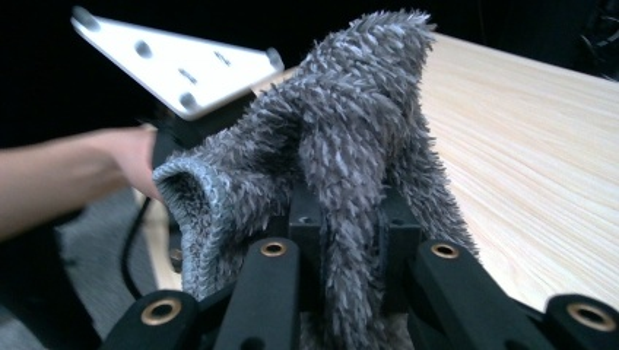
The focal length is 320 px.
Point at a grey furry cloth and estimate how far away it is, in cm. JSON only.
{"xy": [329, 131], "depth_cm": 7.9}
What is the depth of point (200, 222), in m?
0.094
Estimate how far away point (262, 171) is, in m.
0.089
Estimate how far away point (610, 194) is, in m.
0.288
